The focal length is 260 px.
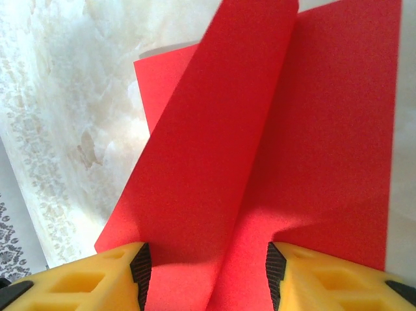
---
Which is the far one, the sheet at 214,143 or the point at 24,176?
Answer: the point at 24,176
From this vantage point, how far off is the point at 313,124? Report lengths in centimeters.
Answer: 6.9 centimetres
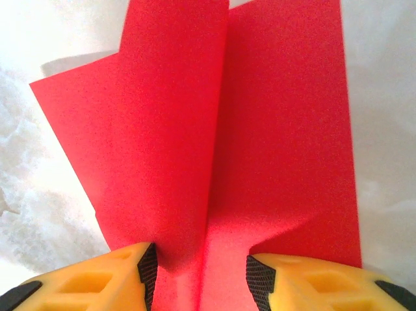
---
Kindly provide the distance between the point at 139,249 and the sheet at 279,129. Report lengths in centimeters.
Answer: 5.8 centimetres
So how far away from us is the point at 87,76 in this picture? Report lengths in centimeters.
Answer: 7.8 centimetres
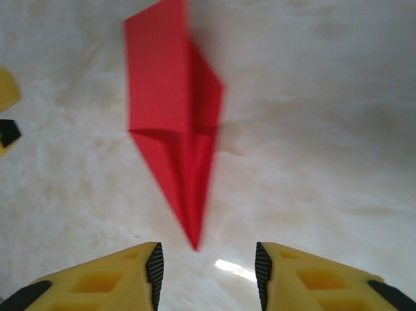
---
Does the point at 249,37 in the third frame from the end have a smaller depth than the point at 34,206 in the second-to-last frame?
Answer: yes
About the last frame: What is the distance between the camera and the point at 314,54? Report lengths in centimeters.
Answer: 16.7 centimetres
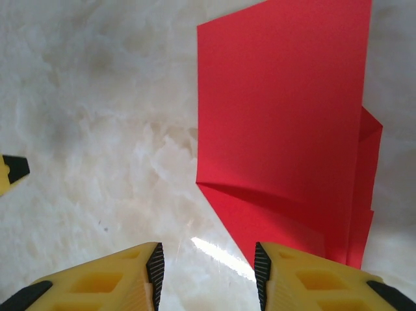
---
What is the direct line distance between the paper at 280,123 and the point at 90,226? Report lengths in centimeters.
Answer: 19.2 centimetres
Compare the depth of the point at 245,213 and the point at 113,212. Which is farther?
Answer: the point at 113,212
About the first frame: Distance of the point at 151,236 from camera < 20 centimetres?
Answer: yes
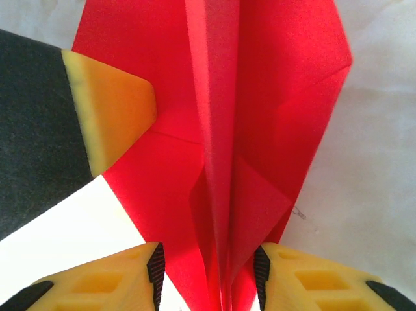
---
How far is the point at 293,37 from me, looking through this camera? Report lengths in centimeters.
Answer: 8.3 centimetres
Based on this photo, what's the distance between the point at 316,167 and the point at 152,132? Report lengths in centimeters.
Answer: 6.6 centimetres
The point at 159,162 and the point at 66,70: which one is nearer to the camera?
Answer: the point at 66,70
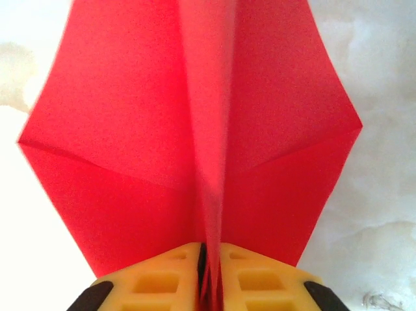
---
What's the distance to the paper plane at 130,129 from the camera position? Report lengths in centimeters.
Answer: 8.9 centimetres
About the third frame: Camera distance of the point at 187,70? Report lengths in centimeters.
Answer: 18.0 centimetres
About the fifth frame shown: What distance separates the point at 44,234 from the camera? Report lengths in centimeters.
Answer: 16.3 centimetres
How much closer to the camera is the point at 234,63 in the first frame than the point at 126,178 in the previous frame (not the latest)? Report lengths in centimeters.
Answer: 2.8 centimetres
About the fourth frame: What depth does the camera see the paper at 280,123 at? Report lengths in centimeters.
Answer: 14.0 centimetres
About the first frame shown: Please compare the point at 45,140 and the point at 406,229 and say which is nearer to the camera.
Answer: the point at 406,229
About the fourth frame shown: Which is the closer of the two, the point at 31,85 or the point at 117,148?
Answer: the point at 117,148
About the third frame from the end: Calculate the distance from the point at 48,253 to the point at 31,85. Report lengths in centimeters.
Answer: 19.0 centimetres
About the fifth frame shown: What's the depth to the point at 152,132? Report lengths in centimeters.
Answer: 10.2 centimetres
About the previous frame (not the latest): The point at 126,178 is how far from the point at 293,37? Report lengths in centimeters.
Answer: 7.9 centimetres
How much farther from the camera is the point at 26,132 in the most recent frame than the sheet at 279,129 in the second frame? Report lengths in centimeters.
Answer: 2.8 centimetres
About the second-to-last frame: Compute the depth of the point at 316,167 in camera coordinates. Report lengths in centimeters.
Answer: 9.9 centimetres
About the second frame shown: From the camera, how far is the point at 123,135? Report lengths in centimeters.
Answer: 8.0 centimetres
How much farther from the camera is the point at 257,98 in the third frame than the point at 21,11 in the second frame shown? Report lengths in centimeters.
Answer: 10.7 centimetres
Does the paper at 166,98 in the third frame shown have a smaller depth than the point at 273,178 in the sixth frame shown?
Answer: no
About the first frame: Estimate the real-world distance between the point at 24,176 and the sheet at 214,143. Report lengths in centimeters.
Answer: 53.2 centimetres
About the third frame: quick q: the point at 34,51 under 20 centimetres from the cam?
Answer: no
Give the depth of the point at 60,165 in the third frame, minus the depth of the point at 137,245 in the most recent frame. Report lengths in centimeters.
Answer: 22.2 centimetres
